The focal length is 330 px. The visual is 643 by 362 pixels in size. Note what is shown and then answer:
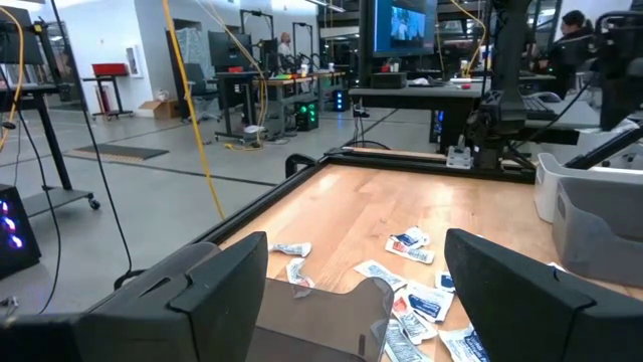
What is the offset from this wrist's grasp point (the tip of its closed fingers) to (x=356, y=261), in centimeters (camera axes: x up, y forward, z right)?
(-7.9, 30.5, 3.0)

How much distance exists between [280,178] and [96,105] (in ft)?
14.231

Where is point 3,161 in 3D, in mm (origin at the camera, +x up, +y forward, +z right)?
(250, 3486, -3469)

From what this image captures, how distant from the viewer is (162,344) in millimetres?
51

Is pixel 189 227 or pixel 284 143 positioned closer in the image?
pixel 189 227

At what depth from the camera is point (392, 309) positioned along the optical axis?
33.1cm

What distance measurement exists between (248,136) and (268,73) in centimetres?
88.8

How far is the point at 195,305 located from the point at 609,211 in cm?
57.3

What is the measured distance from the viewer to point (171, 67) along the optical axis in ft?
18.405

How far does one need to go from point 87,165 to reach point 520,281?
4622 mm

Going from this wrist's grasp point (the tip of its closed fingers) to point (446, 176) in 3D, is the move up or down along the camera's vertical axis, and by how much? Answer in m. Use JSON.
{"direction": "up", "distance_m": 0.036}

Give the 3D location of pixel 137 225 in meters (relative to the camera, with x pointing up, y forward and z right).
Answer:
(-0.298, 2.335, -1.352)

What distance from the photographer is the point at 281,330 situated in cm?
30.9

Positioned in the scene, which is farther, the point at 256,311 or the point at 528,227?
the point at 528,227

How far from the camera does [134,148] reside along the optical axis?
4.327 metres

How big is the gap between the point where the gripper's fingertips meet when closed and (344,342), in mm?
222

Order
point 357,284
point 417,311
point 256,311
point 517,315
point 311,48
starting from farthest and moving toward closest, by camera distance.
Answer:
point 311,48 → point 357,284 → point 417,311 → point 256,311 → point 517,315

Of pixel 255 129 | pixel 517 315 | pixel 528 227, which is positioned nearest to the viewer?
pixel 517 315

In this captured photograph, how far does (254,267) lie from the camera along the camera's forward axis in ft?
0.301

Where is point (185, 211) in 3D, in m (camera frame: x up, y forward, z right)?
(-0.212, 2.537, -1.087)

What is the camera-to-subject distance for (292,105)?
4.846m

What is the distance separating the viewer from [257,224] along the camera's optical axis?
0.514m

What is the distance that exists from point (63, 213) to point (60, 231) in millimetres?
346

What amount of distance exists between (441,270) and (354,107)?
3.161ft

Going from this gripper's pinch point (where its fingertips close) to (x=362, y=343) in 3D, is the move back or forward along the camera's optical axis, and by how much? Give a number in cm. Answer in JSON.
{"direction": "forward", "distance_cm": 18.2}

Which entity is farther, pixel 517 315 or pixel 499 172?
pixel 499 172

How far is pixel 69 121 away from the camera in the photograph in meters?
5.210
